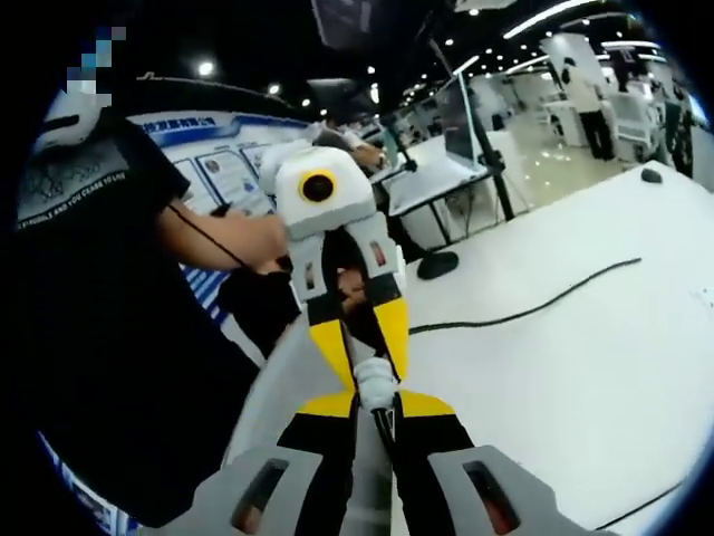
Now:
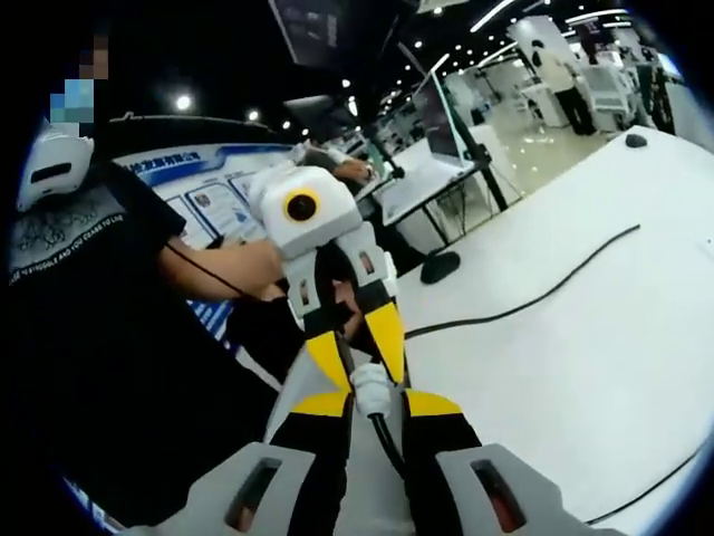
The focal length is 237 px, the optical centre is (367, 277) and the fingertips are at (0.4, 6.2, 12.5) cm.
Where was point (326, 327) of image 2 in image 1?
[330, 315]
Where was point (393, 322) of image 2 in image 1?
[401, 317]
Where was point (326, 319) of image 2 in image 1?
[331, 307]
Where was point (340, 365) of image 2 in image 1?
[345, 357]
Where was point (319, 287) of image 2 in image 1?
[326, 272]
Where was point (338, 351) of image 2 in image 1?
[343, 341]
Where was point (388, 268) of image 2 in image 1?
[399, 262]
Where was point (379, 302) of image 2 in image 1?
[389, 295]
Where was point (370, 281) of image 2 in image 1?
[381, 274]
